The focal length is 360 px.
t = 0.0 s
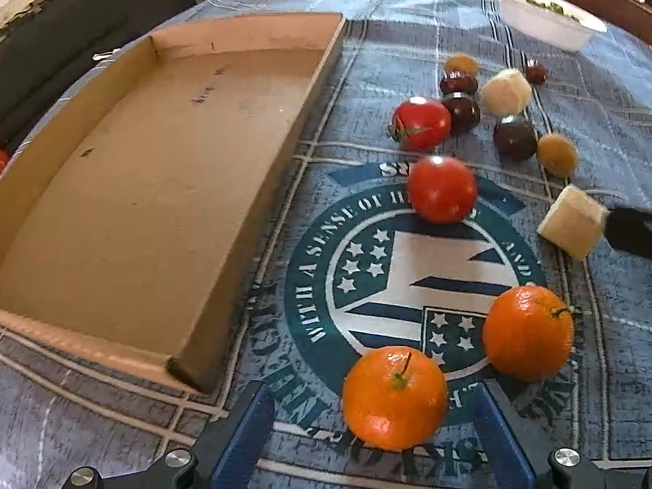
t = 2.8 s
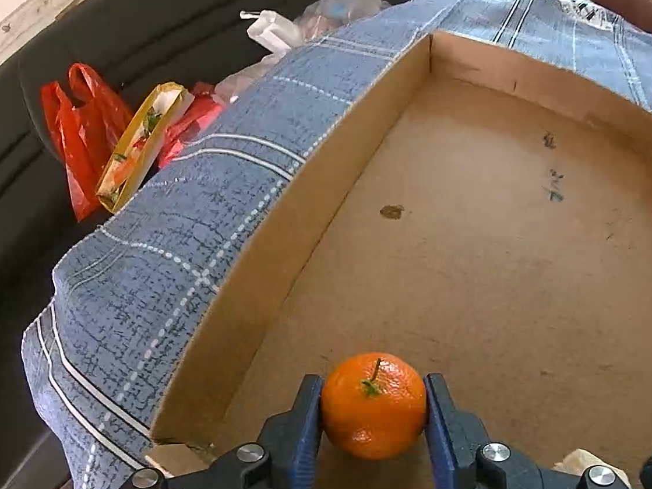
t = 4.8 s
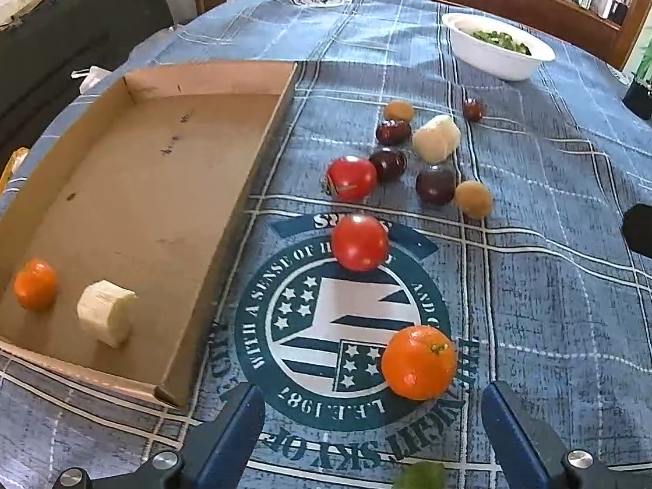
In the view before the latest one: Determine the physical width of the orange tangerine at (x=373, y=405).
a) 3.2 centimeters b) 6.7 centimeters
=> a
